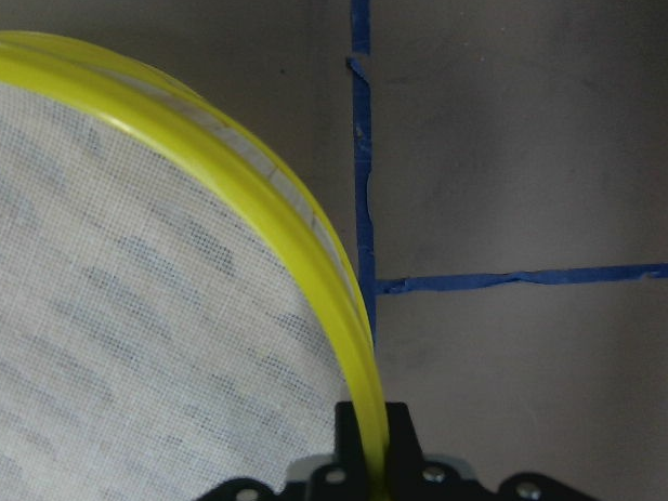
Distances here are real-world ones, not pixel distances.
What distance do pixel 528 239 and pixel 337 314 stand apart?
223 mm

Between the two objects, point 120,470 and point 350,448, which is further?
point 120,470

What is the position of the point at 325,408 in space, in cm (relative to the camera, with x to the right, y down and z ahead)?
(-0.3, 4.9, 15.5)

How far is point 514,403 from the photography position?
33.3 cm

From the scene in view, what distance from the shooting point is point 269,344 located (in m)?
0.154

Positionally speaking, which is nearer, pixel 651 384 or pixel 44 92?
pixel 44 92

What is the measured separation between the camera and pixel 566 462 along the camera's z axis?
0.348m

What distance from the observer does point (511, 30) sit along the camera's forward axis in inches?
10.84

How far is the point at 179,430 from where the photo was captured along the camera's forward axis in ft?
0.532

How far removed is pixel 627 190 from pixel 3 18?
35.9cm

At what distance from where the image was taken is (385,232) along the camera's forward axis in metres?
0.299

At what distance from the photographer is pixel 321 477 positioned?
0.113 meters

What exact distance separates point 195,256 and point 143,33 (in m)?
0.176

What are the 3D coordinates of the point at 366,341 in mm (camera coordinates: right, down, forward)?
(8, 23, 125)

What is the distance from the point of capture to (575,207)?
30.3cm

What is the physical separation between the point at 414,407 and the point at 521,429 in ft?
0.250

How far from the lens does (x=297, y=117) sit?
11.01 inches

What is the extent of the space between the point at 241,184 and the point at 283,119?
0.595 feet

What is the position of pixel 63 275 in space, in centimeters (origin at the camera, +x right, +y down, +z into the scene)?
(-8.0, 0.7, 14.8)

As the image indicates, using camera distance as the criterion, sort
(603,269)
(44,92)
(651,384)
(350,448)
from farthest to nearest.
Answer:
(651,384), (603,269), (350,448), (44,92)

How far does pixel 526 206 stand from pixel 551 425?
0.154 metres

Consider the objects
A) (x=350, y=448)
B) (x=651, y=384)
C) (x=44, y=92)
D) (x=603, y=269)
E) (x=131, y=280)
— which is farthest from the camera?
(x=651, y=384)

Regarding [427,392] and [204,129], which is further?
[427,392]
